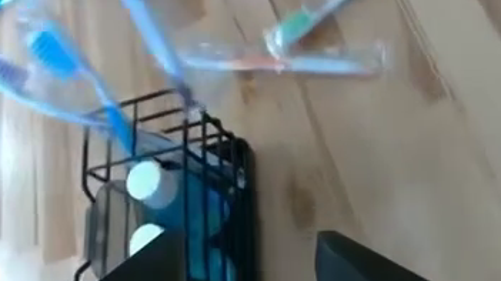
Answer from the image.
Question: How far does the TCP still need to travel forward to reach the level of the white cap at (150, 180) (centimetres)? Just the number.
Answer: 14.0

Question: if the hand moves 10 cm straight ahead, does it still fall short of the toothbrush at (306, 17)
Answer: Yes.

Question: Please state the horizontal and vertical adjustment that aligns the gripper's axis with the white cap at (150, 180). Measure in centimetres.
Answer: left: 4.5, down: 3.2

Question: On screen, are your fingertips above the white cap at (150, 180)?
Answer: No.

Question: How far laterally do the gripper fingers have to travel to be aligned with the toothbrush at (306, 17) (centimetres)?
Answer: right: 5.9

